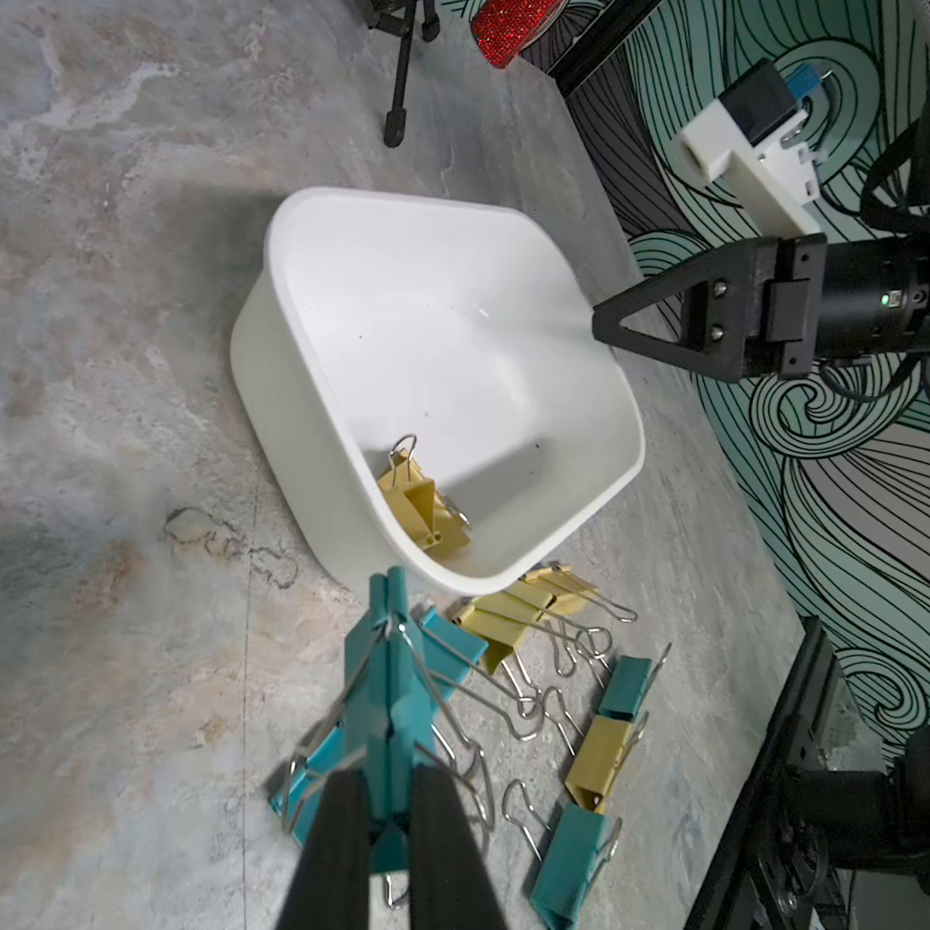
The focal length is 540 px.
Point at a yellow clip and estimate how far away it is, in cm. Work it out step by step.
Position in the image: (613, 735)
Opposite edges: (578, 804), (620, 720)
Apparent size = √((620 − 578)² + (804 − 720)²) = 94 px
Physical size ≈ 5.0 cm
Distance = focal length × physical size / apparent size = 540 × 5.0 / 94 = 28.7 cm
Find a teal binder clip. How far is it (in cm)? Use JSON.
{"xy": [576, 855], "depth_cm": 25.2}
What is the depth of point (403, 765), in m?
0.09
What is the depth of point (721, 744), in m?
0.40
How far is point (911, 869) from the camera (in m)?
0.36
